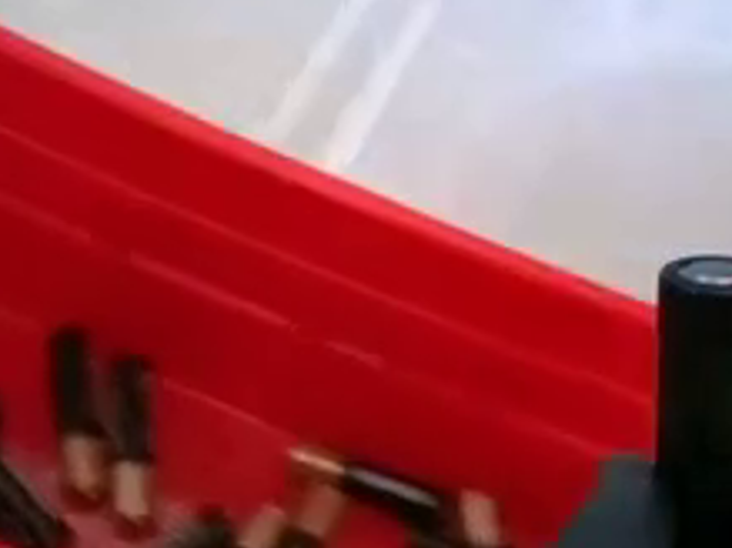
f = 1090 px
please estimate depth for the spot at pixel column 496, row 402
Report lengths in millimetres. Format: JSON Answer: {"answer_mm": 250}
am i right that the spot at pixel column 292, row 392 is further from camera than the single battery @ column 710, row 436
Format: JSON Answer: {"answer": true}
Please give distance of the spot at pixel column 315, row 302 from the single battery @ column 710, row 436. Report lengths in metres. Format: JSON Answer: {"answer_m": 0.161}
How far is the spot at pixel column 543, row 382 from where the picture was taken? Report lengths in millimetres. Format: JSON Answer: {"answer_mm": 240}
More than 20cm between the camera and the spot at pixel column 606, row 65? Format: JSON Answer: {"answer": true}
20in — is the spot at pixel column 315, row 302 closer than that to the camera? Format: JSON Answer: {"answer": true}
